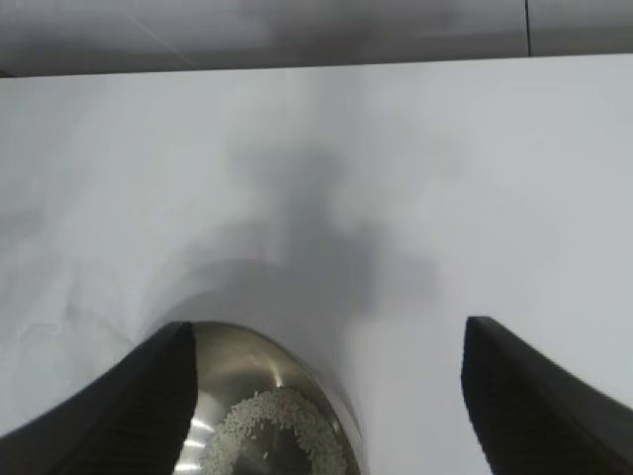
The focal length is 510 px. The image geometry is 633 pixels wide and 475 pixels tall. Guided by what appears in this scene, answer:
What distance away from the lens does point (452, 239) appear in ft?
1.22

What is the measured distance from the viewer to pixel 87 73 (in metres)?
0.70

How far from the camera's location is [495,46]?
478 millimetres

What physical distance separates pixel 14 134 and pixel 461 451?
0.57 m

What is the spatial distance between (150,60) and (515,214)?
0.49 meters

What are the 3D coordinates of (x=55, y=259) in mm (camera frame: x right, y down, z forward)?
(-262, 33, 507)

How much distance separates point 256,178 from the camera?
17.66 inches

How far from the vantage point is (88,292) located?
1.578 ft

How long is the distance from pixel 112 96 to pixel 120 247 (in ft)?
0.57

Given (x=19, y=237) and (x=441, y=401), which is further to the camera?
(x=19, y=237)

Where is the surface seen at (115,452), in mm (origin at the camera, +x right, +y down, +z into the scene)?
(-31, 35, 79)

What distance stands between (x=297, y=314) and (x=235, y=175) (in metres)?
0.14

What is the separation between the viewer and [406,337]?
0.36 metres

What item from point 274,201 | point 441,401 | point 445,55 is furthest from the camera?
point 445,55

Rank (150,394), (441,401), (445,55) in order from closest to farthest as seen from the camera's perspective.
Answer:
(150,394), (441,401), (445,55)

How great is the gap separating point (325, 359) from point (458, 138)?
0.645 feet

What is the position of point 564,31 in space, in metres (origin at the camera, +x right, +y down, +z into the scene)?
(0.210, -0.168, 0.440)

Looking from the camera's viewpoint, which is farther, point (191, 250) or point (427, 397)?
point (191, 250)

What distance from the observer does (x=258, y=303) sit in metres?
0.41

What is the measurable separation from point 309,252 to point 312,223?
2.5 cm

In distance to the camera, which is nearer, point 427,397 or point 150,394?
point 150,394

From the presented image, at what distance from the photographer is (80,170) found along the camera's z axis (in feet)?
1.74

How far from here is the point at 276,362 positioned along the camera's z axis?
0.37 m
